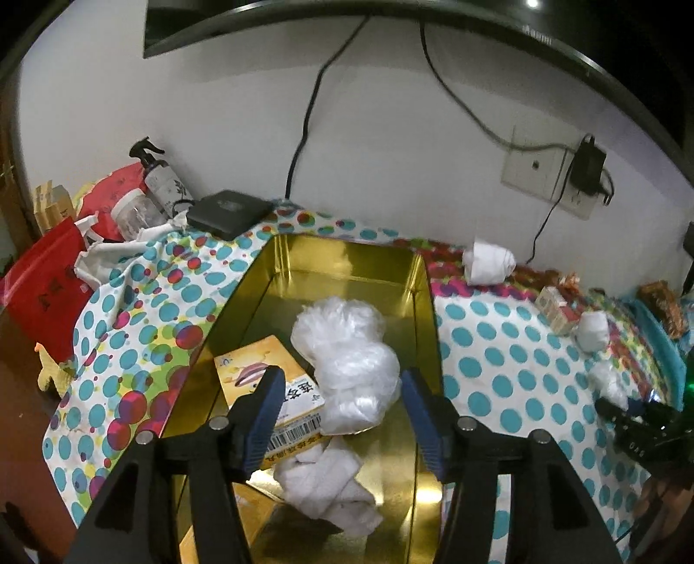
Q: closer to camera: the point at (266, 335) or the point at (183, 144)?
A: The point at (266, 335)
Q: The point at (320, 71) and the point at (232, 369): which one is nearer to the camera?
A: The point at (232, 369)
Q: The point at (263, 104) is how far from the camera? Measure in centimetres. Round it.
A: Roughly 30 centimetres
